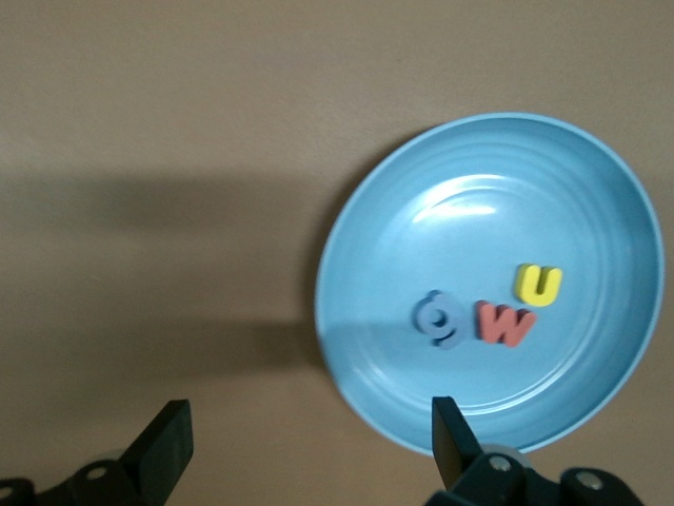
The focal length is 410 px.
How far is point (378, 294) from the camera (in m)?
0.23
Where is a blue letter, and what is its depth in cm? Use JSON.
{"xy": [441, 317], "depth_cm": 23.9}
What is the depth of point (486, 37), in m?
0.22
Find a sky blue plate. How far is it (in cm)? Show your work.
Location: (548, 190)
Edge pixels: (484, 115), (494, 443)
Size in pixels = √((494 − 484)² + (443 − 115)²) = 328 px
Physical size ≈ 18.9 cm
Depth = focal length × physical size / size in pixels = 410 × 18.9 / 328 = 23.6 cm
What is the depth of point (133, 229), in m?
0.22
